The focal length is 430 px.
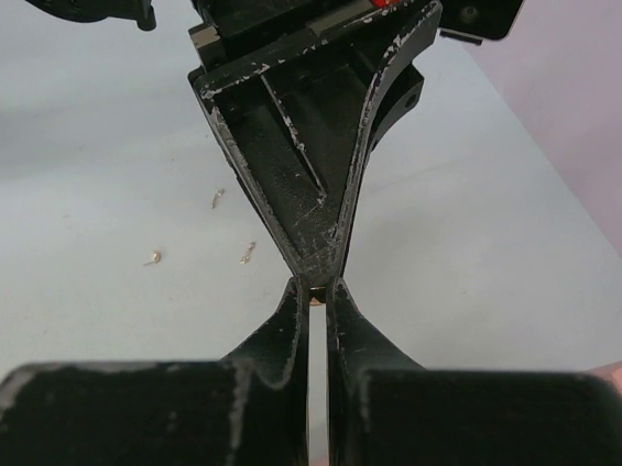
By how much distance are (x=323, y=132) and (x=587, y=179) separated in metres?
0.525

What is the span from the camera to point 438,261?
493 mm

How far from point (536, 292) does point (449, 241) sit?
0.117 meters

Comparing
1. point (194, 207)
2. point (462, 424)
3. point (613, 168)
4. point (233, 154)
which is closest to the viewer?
point (462, 424)

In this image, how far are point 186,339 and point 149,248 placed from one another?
4.05 inches

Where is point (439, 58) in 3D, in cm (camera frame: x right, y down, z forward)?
(19.8, -26.8, 65.6)

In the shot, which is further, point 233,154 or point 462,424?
point 233,154

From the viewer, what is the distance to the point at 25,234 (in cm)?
43.0

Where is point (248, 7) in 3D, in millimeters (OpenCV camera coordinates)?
(-23, -85, 162)

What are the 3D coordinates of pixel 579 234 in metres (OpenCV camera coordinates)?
(0.347, 0.002, 0.542)

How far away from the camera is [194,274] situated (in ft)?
1.438

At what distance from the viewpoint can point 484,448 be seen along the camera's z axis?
0.030m

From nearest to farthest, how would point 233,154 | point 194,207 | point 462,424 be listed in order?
point 462,424
point 233,154
point 194,207

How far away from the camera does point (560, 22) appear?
523 mm

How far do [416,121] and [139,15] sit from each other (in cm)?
44.1

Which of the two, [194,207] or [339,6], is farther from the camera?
[194,207]

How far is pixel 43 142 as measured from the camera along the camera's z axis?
0.481 metres

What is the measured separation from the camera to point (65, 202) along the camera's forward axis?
0.452 m

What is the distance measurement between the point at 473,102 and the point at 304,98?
53.0 cm

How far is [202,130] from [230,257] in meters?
0.171

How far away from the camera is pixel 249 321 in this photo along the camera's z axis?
42.5 cm

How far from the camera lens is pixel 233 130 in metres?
0.166

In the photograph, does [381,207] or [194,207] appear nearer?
[194,207]
